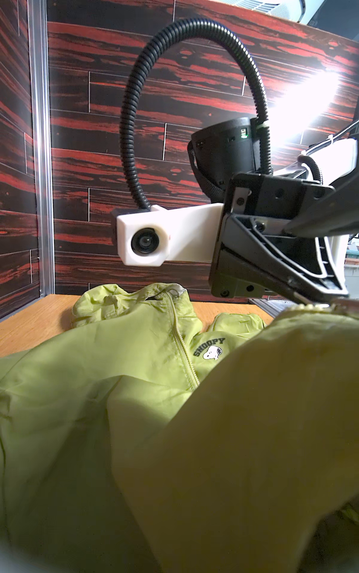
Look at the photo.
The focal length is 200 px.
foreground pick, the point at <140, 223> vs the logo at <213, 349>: The point at <140, 223>.
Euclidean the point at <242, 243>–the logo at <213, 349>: 28.3 cm.
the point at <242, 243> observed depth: 13.3 cm.
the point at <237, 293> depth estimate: 17.6 cm.
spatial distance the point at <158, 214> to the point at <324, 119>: 92.9 cm.
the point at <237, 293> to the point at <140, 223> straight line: 9.7 cm.
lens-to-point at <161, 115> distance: 65.3 cm.
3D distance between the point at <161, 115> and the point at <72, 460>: 83.5 cm.
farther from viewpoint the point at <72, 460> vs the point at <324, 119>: The point at <324, 119>.
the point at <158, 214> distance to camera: 13.9 cm.
